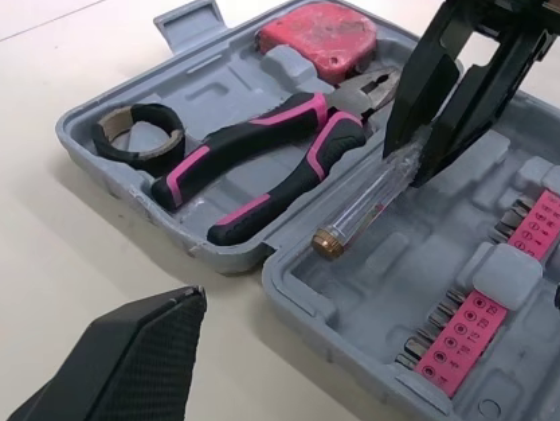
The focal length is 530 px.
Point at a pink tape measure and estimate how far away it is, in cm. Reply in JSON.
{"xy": [318, 41], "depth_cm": 30.2}
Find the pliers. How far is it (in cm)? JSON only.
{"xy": [234, 145], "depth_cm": 24.7}
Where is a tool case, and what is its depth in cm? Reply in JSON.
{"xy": [359, 296], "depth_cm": 20.8}
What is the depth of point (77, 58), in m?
0.306
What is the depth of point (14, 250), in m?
0.221
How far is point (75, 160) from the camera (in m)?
0.239
